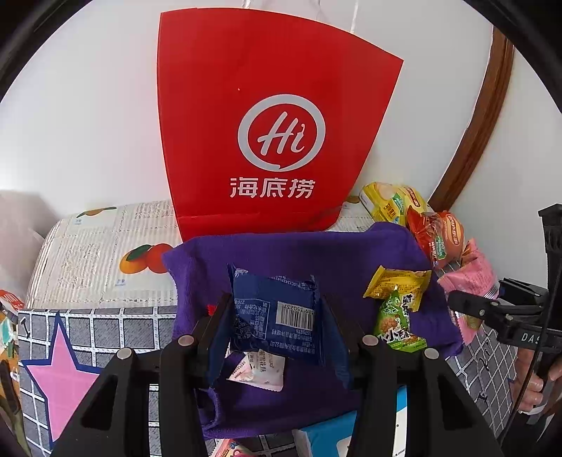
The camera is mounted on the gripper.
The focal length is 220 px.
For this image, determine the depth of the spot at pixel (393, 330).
19.1 cm.
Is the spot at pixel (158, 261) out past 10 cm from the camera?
Yes.
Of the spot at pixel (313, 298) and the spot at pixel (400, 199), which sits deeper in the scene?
The spot at pixel (400, 199).
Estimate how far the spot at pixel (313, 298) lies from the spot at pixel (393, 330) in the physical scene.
14.4 cm.
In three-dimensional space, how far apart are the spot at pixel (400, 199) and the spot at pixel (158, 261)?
41.3 cm.
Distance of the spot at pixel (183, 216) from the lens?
23.9 cm.
